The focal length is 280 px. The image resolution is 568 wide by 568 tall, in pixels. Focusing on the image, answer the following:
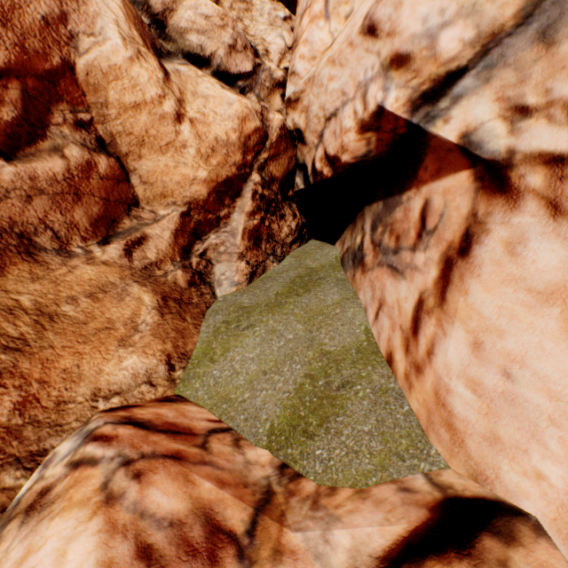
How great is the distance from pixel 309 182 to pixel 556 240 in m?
6.92

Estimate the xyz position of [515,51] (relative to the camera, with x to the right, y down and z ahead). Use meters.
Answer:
(3.08, -3.09, 3.78)

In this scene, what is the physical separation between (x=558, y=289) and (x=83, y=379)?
7390 mm

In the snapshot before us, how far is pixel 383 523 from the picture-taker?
355cm

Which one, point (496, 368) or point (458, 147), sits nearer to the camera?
point (496, 368)

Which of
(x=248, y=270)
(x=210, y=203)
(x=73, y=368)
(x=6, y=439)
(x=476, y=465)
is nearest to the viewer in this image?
(x=476, y=465)

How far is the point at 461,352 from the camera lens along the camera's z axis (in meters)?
4.20

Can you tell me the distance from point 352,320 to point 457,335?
10.4 ft

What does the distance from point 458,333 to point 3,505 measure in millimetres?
7058

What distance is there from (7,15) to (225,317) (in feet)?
23.2

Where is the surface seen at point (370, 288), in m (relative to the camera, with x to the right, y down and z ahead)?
(2.25, 0.13, 7.38)

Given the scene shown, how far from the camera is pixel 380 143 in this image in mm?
6234

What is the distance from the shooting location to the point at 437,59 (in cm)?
456

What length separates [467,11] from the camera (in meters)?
4.14

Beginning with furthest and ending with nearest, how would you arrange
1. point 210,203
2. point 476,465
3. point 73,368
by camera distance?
point 210,203
point 73,368
point 476,465

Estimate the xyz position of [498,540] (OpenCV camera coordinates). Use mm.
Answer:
(2382, 2846, 3156)

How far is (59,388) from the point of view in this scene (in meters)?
5.02

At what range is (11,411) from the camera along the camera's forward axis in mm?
4398

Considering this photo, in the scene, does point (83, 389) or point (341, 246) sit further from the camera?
point (341, 246)

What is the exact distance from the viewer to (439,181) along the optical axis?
5.08 m

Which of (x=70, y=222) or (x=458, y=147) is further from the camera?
(x=70, y=222)

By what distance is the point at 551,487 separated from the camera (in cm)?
309

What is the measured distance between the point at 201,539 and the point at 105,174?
22.8 ft
